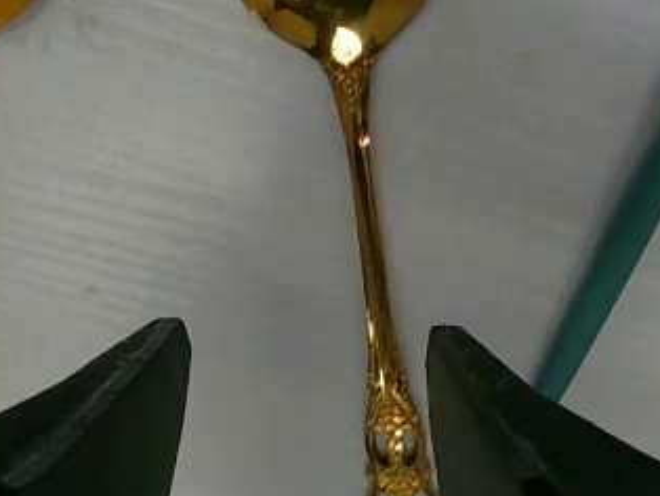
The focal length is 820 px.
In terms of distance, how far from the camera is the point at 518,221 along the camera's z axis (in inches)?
7.03

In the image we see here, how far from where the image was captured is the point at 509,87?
16.7 centimetres

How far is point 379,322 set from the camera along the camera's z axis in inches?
7.42

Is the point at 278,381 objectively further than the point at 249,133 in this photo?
Yes

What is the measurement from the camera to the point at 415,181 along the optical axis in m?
0.18

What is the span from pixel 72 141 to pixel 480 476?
12.3cm

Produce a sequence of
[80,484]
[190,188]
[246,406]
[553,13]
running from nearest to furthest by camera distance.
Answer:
[80,484], [553,13], [190,188], [246,406]

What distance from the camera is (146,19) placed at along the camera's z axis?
0.17 metres

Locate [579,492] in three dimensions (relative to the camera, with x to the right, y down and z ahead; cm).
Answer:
(2.2, 2.1, 7.2)

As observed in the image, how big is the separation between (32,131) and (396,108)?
7.9cm

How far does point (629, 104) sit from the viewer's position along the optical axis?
6.56 inches

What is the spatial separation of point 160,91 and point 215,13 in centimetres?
2.0

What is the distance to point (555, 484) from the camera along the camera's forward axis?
75mm

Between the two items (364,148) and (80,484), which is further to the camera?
(364,148)

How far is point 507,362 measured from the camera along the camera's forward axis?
193 mm

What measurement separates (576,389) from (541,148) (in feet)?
0.20

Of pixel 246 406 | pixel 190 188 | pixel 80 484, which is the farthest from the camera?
pixel 246 406

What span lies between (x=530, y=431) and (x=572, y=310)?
9.8 cm

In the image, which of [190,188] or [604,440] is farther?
[190,188]

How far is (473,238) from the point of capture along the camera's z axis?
0.594 feet

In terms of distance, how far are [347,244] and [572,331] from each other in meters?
0.06

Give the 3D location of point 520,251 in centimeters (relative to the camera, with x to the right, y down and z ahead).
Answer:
(4.2, 0.1, 18.1)

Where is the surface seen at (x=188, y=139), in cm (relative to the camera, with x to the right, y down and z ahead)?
(-3.0, -2.3, 17.7)
